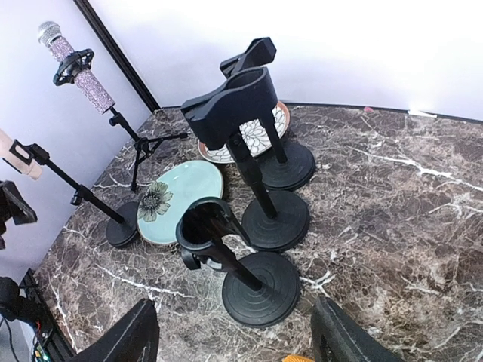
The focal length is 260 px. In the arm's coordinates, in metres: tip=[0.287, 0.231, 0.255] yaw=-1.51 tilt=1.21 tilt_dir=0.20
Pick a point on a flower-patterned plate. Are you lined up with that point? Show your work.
Flower-patterned plate: pixel (193, 180)
Spot straight below the gripper: (308, 350)
Gap right in the picture ≈ -0.181 m
Gap up in the picture ≈ 0.334 m
Picture right, in the arm's axes = (cos(yaw), sin(yaw)) = (cos(-1.51), sin(-1.51)) = (0.061, -0.998)
Picture up, in the arm's axes = (-sin(yaw), cos(yaw)) = (0.998, 0.061)
Move = gap right · picture right + gap up · picture up = -0.181 · (0.061, -0.998) + 0.334 · (0.998, 0.061) = (0.322, 0.201) m
Target = tip + move = (0.287, 0.231) + (0.322, 0.201) = (0.609, 0.432) m
Length of the move = √(0.322² + 0.201²) = 0.380 m
Lined up (within 0.02 m)? 0.380 ≥ 0.02, so no
